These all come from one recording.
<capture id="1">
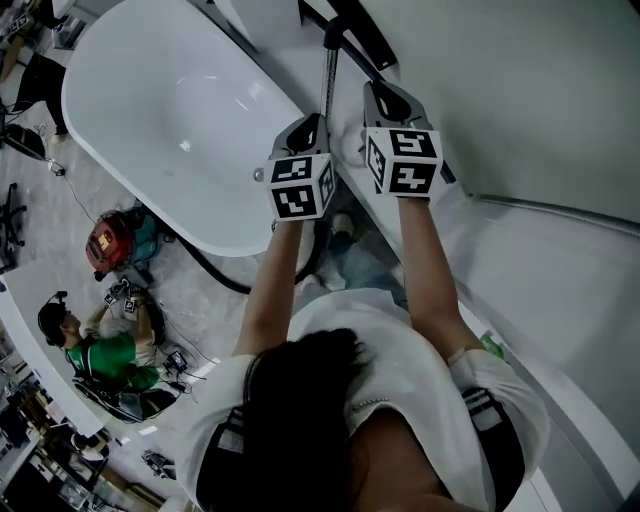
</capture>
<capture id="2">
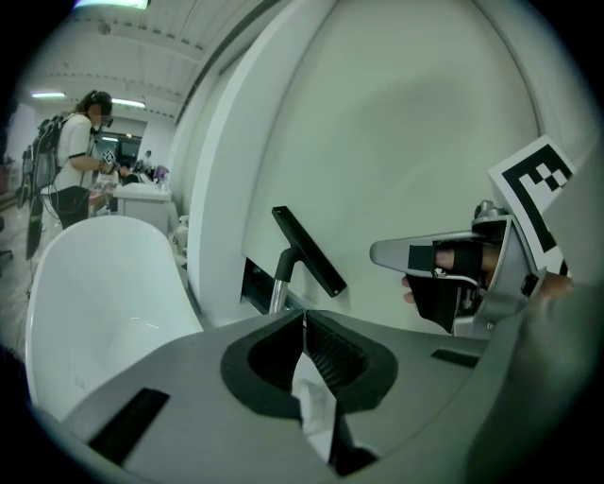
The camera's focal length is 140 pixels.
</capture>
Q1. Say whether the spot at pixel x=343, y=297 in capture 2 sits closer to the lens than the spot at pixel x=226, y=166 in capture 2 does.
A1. yep

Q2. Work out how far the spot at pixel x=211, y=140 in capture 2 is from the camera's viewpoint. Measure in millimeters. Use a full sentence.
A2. The spot at pixel x=211, y=140 in capture 2 is at a depth of 369 millimetres.

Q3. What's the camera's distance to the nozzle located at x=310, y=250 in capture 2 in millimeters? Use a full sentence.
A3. The range from the camera to the nozzle located at x=310, y=250 in capture 2 is 315 millimetres.

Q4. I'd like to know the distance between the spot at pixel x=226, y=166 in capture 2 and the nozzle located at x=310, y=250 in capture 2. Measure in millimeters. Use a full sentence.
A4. The distance from the spot at pixel x=226, y=166 in capture 2 to the nozzle located at x=310, y=250 in capture 2 is 369 millimetres.

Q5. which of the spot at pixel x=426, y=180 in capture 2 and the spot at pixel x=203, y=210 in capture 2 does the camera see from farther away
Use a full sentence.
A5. Comparing the spot at pixel x=426, y=180 in capture 2 with the spot at pixel x=203, y=210 in capture 2, the object at greater depth is the spot at pixel x=203, y=210 in capture 2.

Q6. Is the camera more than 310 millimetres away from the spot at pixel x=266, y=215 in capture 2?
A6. yep

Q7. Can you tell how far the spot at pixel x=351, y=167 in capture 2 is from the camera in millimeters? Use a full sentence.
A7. From the lens, the spot at pixel x=351, y=167 in capture 2 is about 280 millimetres away.

